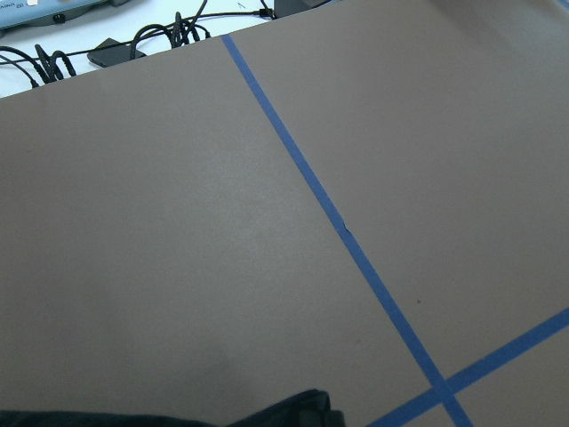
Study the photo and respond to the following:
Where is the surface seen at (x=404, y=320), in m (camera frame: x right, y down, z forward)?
(0.084, 0.077, 0.293)

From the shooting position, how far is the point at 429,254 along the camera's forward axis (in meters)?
0.320

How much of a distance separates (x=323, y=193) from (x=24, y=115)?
290 mm

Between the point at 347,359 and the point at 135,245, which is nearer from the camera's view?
the point at 347,359

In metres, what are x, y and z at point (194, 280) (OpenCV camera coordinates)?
(-0.068, 0.051, 0.305)

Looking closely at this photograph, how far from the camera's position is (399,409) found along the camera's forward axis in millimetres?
263

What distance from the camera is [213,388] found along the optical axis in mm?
267

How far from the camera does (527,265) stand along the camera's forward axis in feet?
1.039

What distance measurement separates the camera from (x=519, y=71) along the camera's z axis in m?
0.431

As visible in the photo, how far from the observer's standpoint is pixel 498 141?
0.381 m

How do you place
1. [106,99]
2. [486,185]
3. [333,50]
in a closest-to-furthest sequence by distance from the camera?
[486,185] → [106,99] → [333,50]

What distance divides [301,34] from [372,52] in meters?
0.081

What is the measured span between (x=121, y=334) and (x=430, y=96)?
350 mm

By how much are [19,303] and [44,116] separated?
18.4 centimetres

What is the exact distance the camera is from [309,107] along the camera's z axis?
399mm

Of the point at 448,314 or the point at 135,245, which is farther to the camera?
the point at 135,245

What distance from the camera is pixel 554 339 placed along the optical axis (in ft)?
0.943

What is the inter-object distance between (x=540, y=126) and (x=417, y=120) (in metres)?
0.117

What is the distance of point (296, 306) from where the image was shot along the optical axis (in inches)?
11.67

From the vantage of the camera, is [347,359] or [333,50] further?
[333,50]

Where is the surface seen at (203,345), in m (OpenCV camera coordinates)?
(-0.056, 0.091, 0.281)

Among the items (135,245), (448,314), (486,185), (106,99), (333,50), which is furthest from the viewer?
(333,50)

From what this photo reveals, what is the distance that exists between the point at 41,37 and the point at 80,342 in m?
0.523
